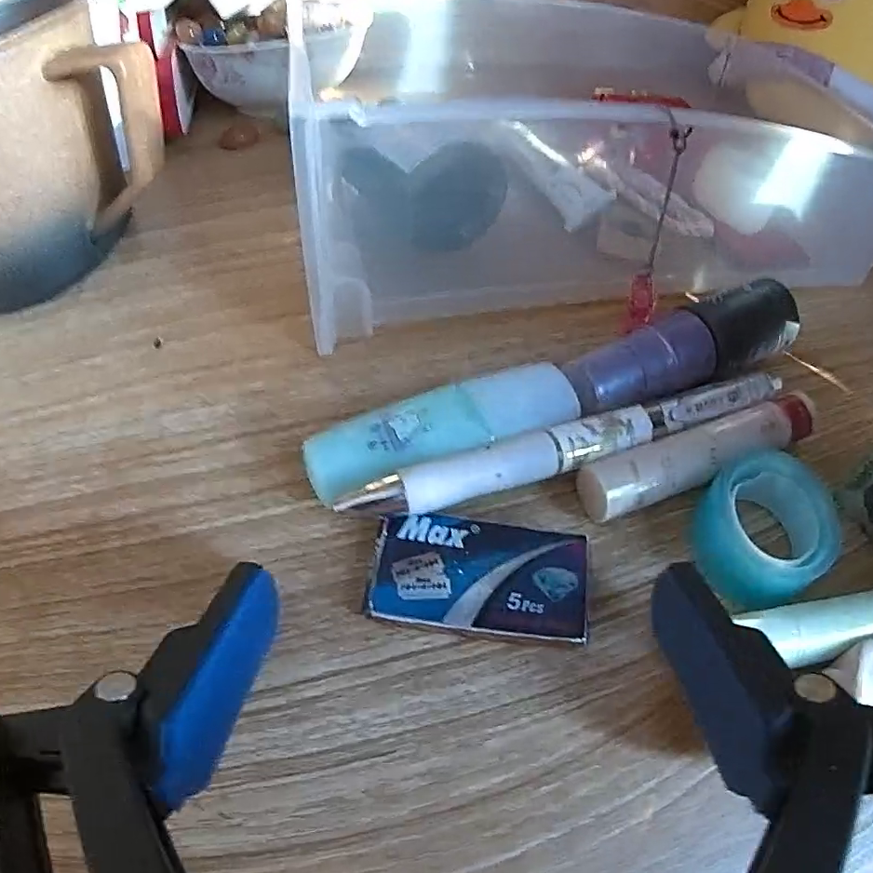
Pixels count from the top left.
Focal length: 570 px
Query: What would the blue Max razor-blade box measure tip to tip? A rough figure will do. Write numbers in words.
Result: Five centimetres.
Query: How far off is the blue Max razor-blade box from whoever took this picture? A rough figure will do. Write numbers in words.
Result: Twelve centimetres.
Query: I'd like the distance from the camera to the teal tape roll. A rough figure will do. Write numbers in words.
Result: Fourteen centimetres.
